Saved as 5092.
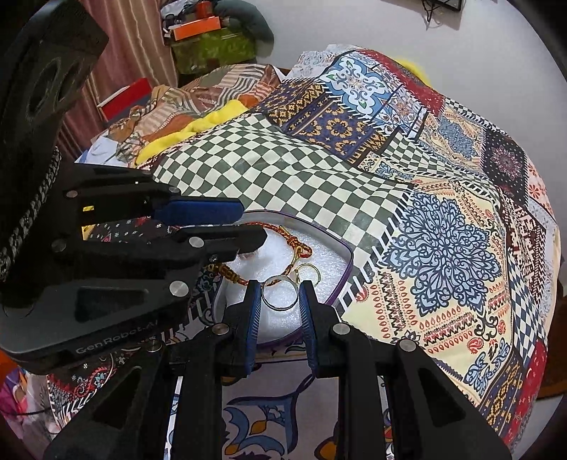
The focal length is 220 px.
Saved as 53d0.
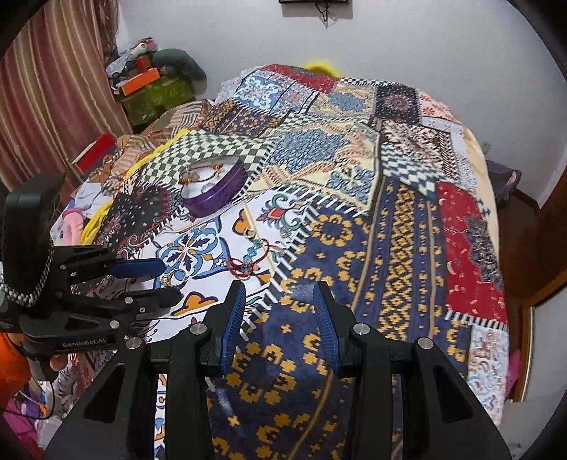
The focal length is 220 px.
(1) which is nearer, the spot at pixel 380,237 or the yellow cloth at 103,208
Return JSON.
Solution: {"answer": "spot at pixel 380,237"}
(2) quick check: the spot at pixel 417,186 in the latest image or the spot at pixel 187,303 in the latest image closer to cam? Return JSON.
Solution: {"answer": "spot at pixel 187,303 in the latest image"}
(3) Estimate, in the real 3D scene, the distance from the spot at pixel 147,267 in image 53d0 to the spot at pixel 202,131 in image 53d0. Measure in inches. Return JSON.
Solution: {"answer_in": 15.3}
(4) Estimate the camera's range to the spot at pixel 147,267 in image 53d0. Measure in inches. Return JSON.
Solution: {"answer_in": 7.1}
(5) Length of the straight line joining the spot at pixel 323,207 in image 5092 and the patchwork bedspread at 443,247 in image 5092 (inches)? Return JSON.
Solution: {"answer_in": 4.8}
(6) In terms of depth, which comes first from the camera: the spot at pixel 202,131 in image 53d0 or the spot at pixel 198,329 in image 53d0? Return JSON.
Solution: {"answer": "spot at pixel 198,329 in image 53d0"}
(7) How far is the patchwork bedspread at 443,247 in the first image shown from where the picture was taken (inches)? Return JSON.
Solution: {"answer_in": 6.2}
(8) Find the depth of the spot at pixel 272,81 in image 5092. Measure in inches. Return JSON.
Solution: {"answer_in": 27.1}
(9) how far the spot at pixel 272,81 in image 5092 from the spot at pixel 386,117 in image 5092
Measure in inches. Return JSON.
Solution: {"answer_in": 22.8}
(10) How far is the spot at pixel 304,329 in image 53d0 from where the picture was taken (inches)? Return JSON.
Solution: {"answer_in": 5.5}
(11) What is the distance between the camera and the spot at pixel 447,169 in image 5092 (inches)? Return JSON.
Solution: {"answer_in": 10.0}
